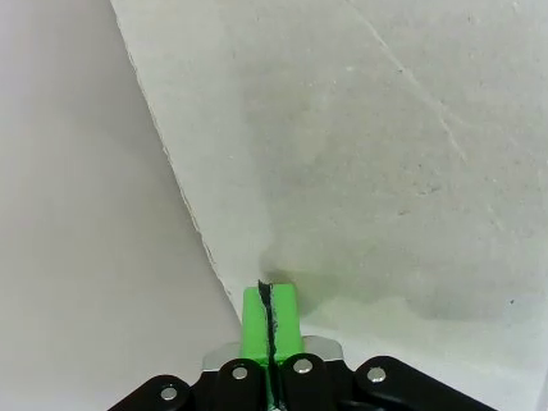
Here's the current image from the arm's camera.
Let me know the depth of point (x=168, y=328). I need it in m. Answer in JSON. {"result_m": 0.247}
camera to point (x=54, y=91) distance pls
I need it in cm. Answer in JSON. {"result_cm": 17.8}
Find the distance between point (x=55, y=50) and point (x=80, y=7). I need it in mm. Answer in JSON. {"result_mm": 22}
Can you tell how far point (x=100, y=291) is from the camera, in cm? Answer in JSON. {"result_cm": 23.4}
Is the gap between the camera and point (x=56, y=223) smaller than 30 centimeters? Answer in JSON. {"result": true}
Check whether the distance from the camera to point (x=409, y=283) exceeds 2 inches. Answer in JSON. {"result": true}
